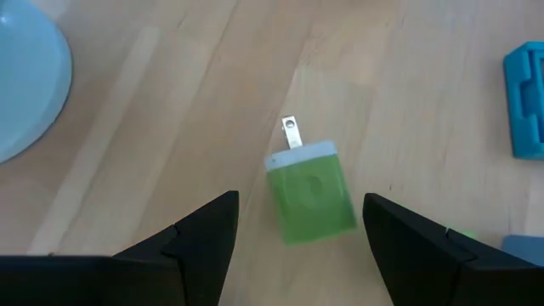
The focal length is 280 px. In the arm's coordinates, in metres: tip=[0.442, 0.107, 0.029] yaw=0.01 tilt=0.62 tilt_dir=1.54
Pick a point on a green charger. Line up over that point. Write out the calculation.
Green charger: at (307, 181)
Going straight down, the gripper lands at: (300, 203)
Error right in the picture ≈ 0.003 m
Error up in the picture ≈ 0.009 m
Picture right, in the arm's axes = (cos(yaw), sin(yaw)) = (cos(0.01), sin(0.01)) = (1.000, 0.010)
Picture up, in the arm's axes = (-sin(yaw), cos(yaw)) = (-0.010, 1.000)
Move = error right · picture right + error up · picture up = 0.003 · (1.000, 0.010) + 0.009 · (-0.010, 1.000) = (0.003, 0.009) m
Goal = tip + move = (0.442, 0.107) + (0.003, 0.009) = (0.445, 0.116) m
Length of the move = √(0.003² + 0.009²) = 0.009 m
Lined up already (within 0.02 m)? 0.009 < 0.02, so yes
